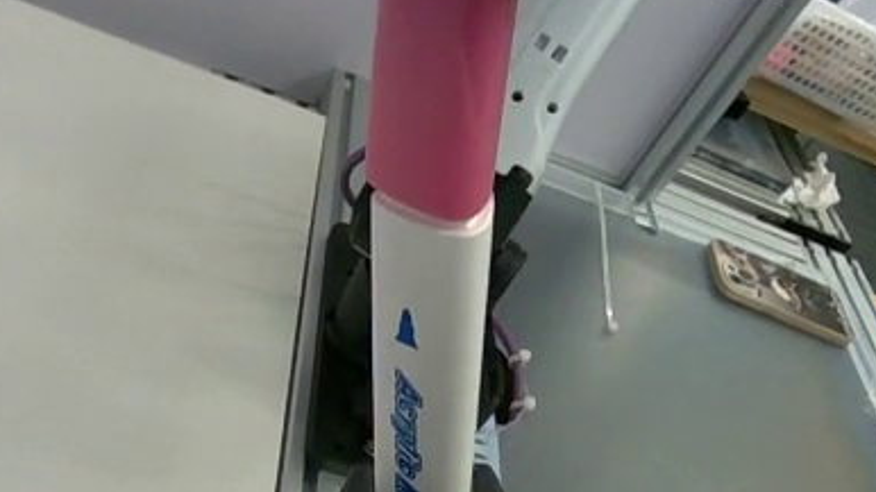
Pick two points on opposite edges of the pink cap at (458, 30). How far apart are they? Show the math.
Physical size ≈ 1.1 cm
Edges: (378, 24), (512, 34)
Size in the image = sqrt((512 - 378)^2 + (34 - 24)^2) = 134 px
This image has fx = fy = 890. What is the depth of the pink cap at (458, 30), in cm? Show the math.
Distance from the camera = focal length * physical size / size in the image = 890 * 1.1 / 134 = 7.3 cm
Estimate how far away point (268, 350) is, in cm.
51.6
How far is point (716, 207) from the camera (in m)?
0.890
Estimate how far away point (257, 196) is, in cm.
60.0
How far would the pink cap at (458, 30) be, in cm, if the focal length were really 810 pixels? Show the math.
Distance from the camera = focal length * physical size / size in the image = 810 * 1.1 / 134 = 6.6 cm
